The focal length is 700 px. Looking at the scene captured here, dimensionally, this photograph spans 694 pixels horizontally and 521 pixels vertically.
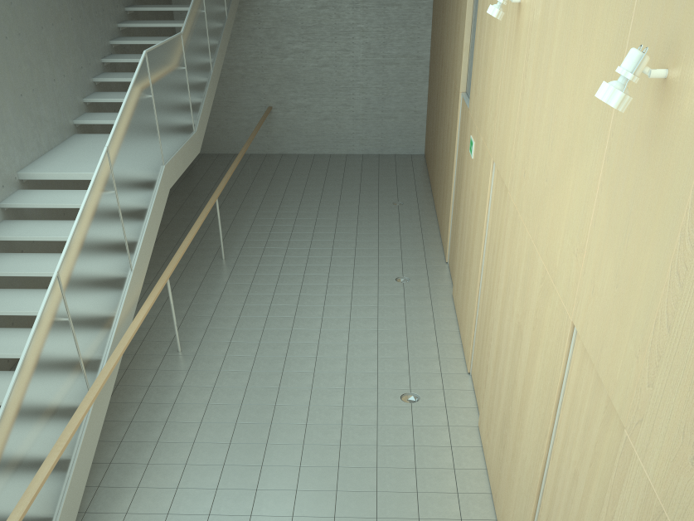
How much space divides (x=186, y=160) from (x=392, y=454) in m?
4.57

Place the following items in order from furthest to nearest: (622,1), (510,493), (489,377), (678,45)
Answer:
(489,377) → (510,493) → (622,1) → (678,45)

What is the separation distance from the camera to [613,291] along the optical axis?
116 inches

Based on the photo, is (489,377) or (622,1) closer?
(622,1)

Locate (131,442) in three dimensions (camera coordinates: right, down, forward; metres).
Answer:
(-1.90, 1.54, 6.04)

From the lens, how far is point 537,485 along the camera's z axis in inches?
153

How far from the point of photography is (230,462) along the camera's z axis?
18.9ft

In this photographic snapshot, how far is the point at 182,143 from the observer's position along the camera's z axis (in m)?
8.78

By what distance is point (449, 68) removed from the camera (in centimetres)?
1070

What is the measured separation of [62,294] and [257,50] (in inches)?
418

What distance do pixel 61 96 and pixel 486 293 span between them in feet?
19.2

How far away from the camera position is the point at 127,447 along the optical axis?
597 cm

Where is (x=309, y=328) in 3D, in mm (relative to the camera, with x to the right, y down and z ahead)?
(-422, 749, 8135)

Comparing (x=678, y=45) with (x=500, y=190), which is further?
(x=500, y=190)

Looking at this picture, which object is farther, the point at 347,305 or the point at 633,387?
the point at 347,305

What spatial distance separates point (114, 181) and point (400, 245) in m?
5.01

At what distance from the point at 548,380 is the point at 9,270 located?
511 centimetres

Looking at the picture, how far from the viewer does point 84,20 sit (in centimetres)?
1033

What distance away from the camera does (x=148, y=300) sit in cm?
674

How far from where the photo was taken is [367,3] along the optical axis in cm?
1466

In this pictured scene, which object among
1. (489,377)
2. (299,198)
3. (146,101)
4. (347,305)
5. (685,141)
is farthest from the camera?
(299,198)

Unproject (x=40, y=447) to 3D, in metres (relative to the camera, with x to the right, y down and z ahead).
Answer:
(-2.03, 1.19, 4.52)

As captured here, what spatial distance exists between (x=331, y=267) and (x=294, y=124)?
6190mm
